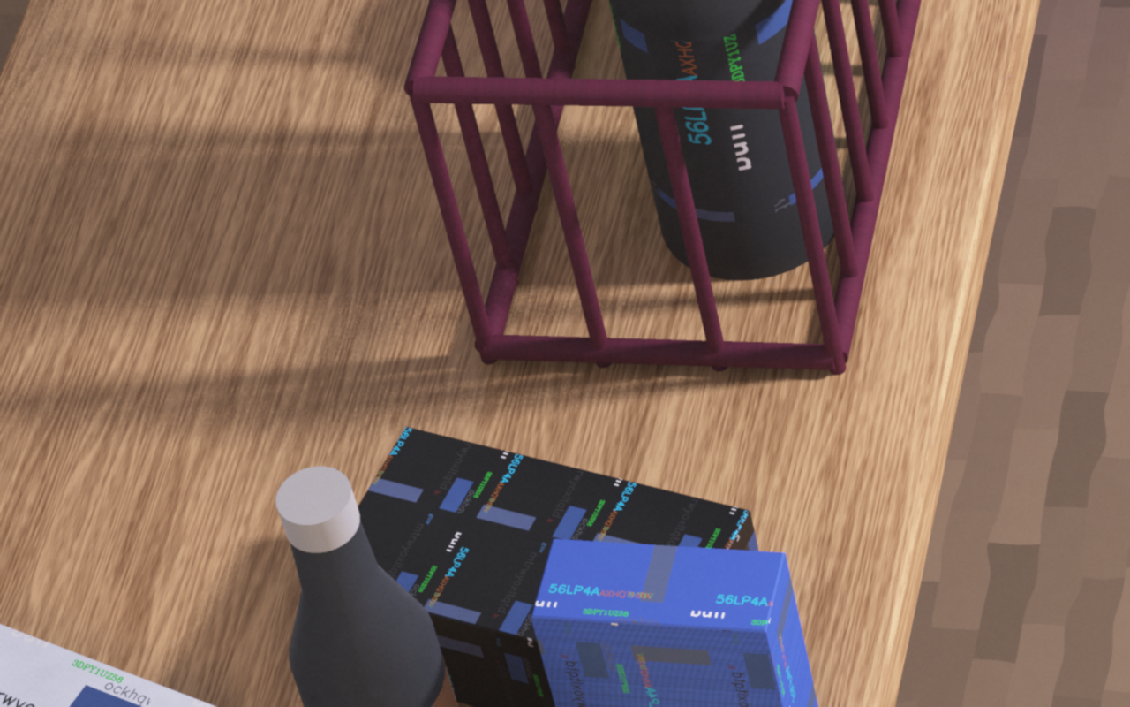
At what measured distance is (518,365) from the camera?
2.228 meters

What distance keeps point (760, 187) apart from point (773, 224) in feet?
0.084

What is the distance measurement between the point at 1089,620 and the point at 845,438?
2.405ft

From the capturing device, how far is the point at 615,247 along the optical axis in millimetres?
2268

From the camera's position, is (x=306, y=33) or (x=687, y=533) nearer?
(x=687, y=533)

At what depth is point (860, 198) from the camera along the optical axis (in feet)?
7.351

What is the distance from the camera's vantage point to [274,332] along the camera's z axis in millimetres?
2269

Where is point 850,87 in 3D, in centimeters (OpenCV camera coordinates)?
(12.9, -12.1, 218.8)

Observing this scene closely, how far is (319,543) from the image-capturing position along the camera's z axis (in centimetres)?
188.1

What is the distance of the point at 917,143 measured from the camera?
228.1 centimetres

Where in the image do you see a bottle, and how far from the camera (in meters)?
(353, 608), 1.910 meters

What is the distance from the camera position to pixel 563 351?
2214 millimetres

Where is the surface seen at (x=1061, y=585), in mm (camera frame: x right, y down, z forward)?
(296, 138, 2885)

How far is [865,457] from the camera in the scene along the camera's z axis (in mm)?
2155

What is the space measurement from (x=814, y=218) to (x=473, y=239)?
0.229m

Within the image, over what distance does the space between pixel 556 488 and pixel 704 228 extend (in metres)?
0.186

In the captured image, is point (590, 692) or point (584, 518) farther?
point (584, 518)

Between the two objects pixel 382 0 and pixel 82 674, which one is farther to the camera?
pixel 382 0
